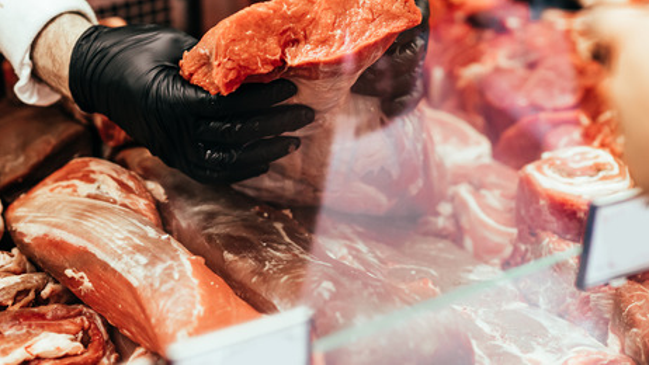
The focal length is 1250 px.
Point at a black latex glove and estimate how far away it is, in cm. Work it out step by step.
Pixel: (181, 107)
Opposite edges: (72, 54), (288, 152)
Apparent size = √((288 − 72)² + (152 − 54)²) = 237 px
True size ≈ 17.7 cm
Distance from the camera = focal length × true size ÷ apparent size = 1250 × 17.7 ÷ 237 = 93.4 cm
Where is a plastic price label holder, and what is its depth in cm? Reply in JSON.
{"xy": [630, 237], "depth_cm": 92.5}
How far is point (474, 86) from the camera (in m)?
1.325
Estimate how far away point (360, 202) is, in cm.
107.4
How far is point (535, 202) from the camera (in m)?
1.059
